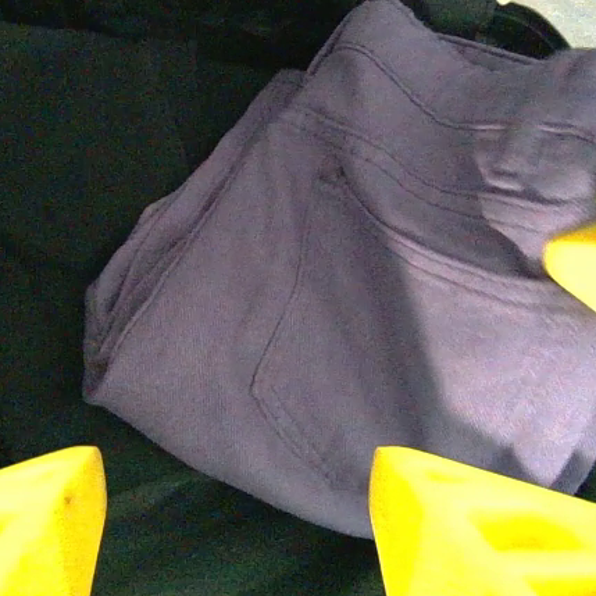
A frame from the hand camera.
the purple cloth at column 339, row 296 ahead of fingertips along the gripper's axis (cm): 14
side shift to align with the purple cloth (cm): right: 5
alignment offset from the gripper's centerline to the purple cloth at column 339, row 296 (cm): right: 5, then down: 4
